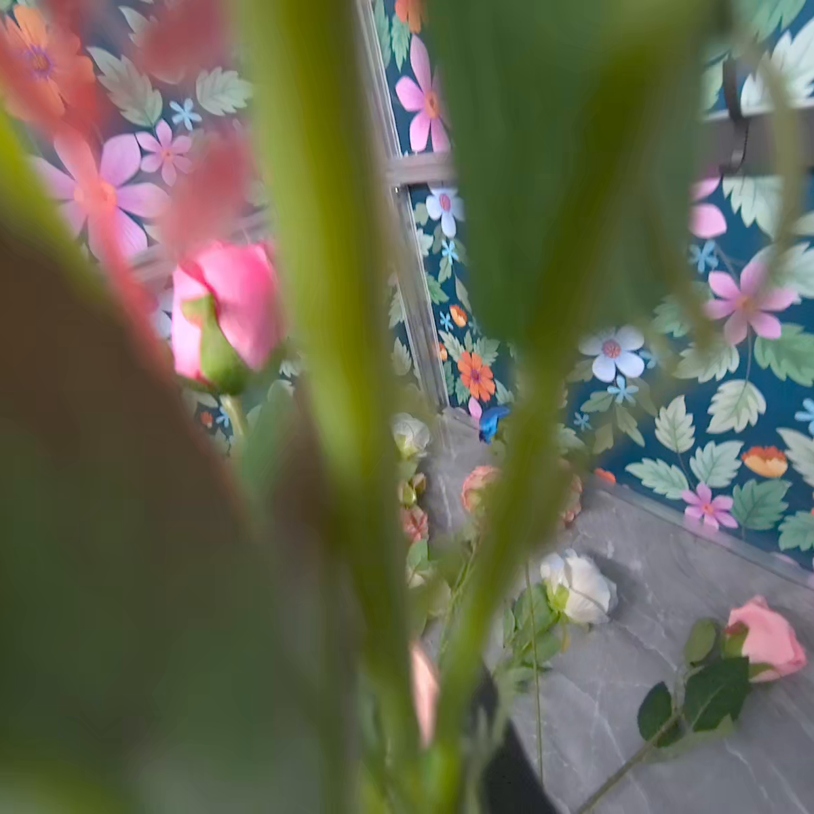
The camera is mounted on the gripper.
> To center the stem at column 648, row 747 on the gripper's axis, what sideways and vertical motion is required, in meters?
In the gripper frame, pointing the fingers straight at the stem at column 648, row 747 calls for a shift of 0.192 meters right and 0.309 meters down.
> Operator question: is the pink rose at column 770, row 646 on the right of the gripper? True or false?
true
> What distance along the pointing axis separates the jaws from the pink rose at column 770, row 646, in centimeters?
19.5 centimeters along the approach axis.
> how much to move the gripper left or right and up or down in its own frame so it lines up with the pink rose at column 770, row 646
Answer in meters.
Move the gripper 0.305 meters right and 0.258 meters down.
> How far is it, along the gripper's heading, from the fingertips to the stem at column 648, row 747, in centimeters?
14.8 centimeters.
